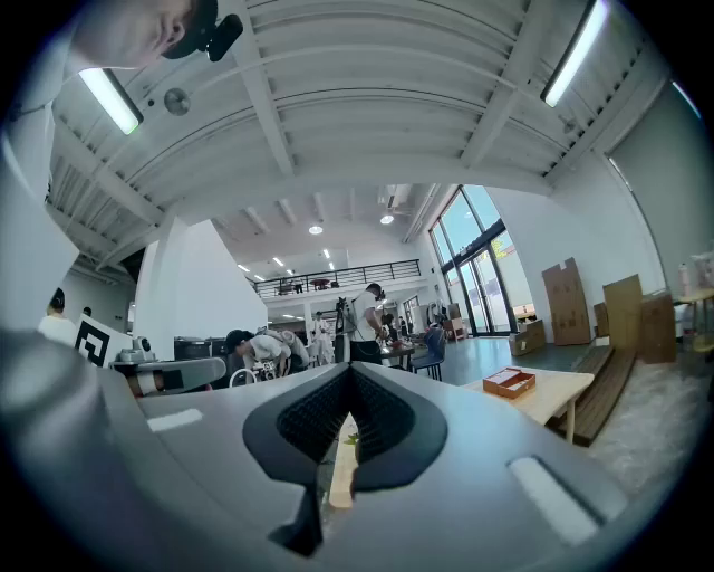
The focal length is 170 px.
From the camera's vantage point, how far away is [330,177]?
140.3 centimetres

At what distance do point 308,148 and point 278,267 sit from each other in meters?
7.762

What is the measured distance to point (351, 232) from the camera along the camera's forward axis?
779.8cm

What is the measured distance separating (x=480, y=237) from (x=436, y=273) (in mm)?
2480

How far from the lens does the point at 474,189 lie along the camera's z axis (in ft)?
11.860

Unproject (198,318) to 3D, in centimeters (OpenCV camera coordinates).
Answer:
(-257.5, 60.7, 216.4)

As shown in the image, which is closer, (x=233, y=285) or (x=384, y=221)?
(x=233, y=285)

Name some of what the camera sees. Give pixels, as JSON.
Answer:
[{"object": "box", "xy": [512, 383]}]

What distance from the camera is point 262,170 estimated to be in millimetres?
1361

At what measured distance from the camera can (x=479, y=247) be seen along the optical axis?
12.882 feet

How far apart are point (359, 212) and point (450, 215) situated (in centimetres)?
379.4

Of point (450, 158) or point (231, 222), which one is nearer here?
point (450, 158)

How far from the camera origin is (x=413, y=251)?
765.6cm

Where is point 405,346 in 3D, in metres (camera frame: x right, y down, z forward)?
(0.707, 0.894, 2.198)

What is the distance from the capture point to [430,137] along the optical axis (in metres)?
1.261

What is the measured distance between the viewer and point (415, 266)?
7.455 m

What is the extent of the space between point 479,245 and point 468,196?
4.709ft

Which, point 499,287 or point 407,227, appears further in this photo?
point 407,227
